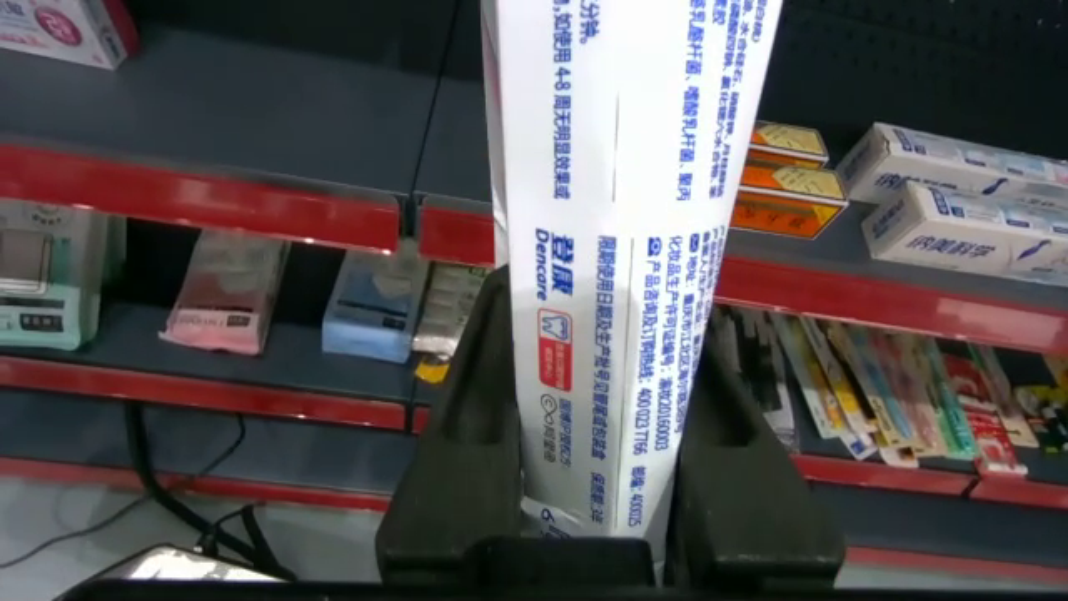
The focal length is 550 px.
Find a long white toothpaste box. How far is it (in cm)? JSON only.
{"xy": [970, 232], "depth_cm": 40.8}
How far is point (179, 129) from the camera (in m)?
0.393
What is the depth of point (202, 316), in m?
0.723
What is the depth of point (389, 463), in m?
1.075
